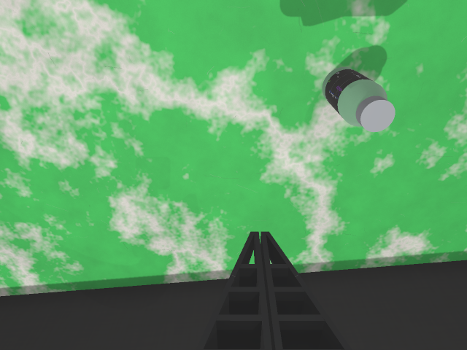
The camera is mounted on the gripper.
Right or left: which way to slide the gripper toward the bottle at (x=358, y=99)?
right
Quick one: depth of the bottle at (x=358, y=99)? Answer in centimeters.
28.6 cm
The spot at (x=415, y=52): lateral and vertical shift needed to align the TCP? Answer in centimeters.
right by 19.6 cm and up by 3.9 cm
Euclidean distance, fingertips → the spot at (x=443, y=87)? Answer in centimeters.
36.2 cm
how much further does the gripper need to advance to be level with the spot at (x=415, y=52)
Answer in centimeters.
27.2 cm
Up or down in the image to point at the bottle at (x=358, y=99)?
up
